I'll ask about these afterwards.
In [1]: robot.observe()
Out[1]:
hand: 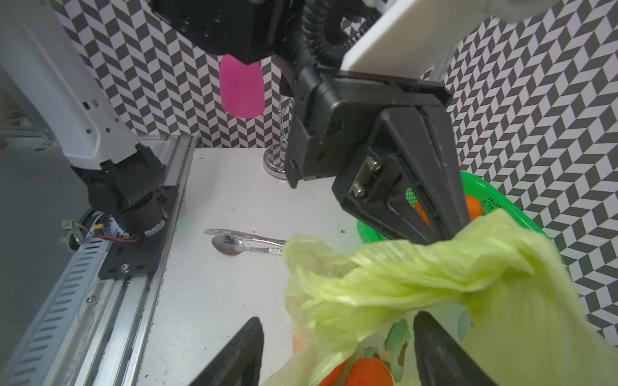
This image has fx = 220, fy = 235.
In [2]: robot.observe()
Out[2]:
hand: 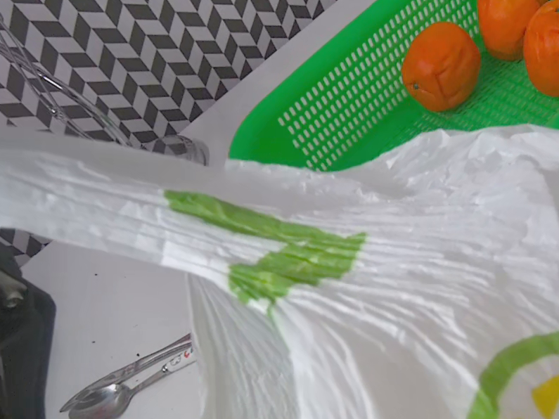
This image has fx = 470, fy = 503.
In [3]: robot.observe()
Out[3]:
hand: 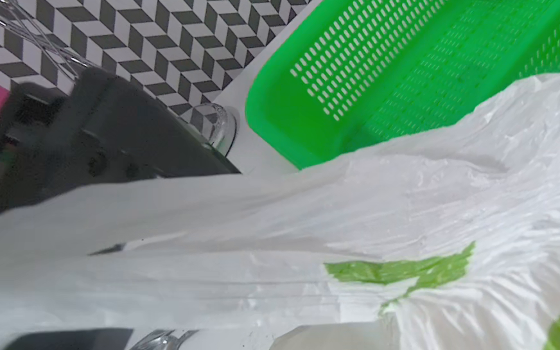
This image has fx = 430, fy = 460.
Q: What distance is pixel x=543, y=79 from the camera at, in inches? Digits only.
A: 5.5
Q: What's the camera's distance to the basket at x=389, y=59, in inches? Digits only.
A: 21.0
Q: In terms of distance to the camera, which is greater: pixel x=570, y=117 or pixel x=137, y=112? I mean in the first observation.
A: pixel x=137, y=112
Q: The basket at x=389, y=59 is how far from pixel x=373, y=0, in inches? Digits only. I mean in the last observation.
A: 2.4
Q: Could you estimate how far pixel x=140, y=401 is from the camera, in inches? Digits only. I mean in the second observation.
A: 18.0
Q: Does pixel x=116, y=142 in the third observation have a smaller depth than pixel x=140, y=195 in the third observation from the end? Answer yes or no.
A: Yes
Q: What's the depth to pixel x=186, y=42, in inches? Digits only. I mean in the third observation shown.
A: 30.4
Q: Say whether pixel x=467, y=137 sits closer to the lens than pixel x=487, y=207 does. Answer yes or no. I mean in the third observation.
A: No
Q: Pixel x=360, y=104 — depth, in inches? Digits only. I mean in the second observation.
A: 20.9
